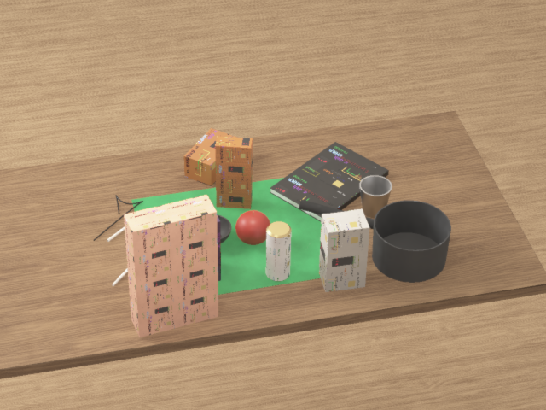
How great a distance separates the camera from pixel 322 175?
3.266m

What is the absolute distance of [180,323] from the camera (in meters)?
2.886

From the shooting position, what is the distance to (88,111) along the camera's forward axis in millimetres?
4742

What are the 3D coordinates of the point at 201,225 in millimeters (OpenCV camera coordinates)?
(-142, 40, 2737)

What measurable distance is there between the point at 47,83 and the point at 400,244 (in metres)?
2.141

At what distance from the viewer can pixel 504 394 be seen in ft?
12.365

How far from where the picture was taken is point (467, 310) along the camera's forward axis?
401.8 cm

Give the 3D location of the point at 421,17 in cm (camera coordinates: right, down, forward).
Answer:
(56.7, -71.3, 523.5)

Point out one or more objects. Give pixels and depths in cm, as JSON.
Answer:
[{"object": "book", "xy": [328, 179], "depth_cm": 325.4}, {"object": "box", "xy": [172, 265], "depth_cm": 277.4}]

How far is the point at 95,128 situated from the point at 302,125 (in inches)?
27.76

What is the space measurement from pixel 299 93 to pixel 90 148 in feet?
2.551

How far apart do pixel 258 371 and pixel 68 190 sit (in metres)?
0.886

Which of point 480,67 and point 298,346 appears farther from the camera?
point 480,67

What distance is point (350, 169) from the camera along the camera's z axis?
3.285 meters

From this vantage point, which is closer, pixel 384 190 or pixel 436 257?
pixel 436 257

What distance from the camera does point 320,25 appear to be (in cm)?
518.3

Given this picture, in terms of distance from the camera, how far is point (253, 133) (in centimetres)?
465.8

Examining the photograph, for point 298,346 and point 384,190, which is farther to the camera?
point 298,346
